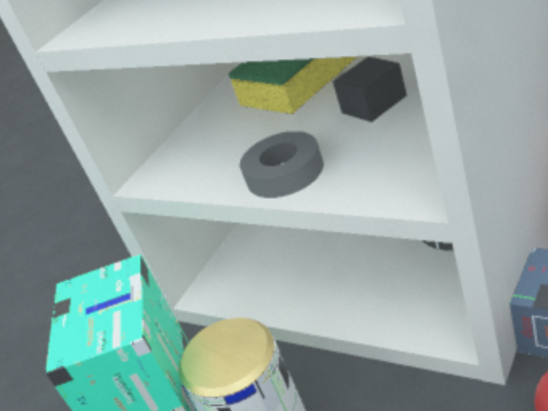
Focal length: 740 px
estimated depth of the point at [55, 157]: 44.8 inches
deeper of the point at [286, 336] and the box at [131, 381]: the point at [286, 336]
depth at the block at [369, 89]: 23.9 inches
the point at [345, 240] range from camera: 29.1 inches
d(the box at [131, 381], the point at [521, 128]): 13.5 inches
